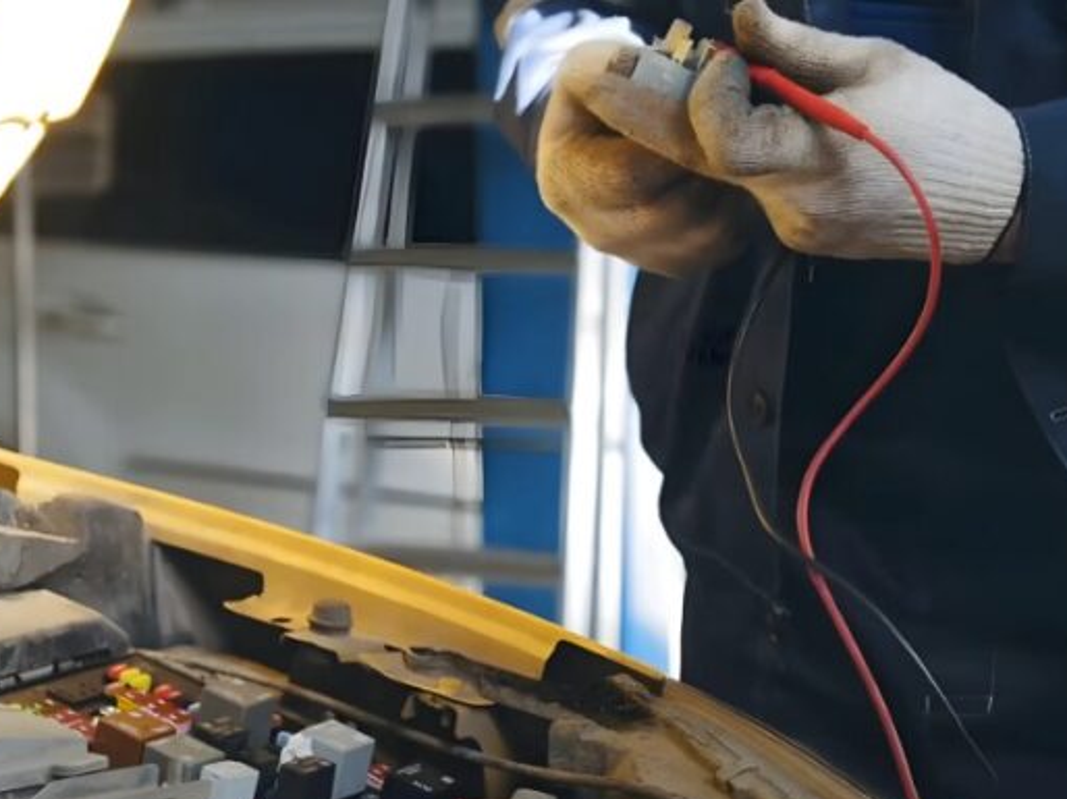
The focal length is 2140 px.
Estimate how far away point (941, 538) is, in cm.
108.6
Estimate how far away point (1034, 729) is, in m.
1.063
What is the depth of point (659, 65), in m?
0.964
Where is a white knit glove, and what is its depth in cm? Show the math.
Pixel: (632, 179)
Endpoints: (551, 90), (715, 264)
Apparent span = sqrt((715 - 551)^2 + (264 - 90)^2) = 239 px
Physical span: about 12.0 cm
Depth = focal length * physical span / apparent span = 2140 * 12.0 / 239 = 107.4 cm
